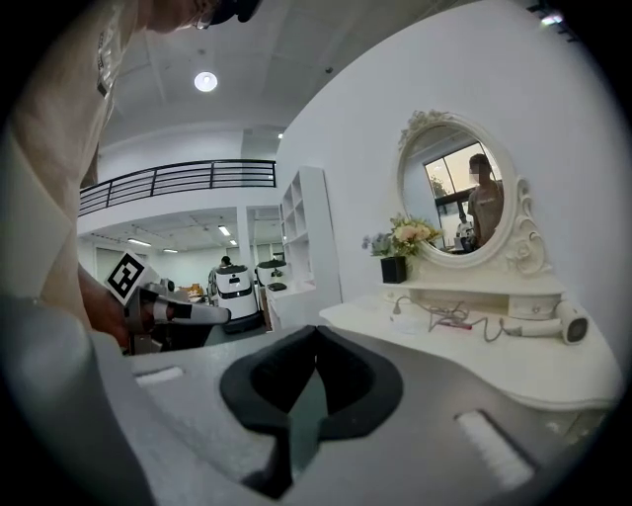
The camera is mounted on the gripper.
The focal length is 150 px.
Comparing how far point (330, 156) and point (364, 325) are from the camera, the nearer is point (364, 325).
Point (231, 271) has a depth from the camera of 7.4 ft.
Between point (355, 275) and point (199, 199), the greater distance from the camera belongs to point (199, 199).
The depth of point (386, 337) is 1.3 ft.
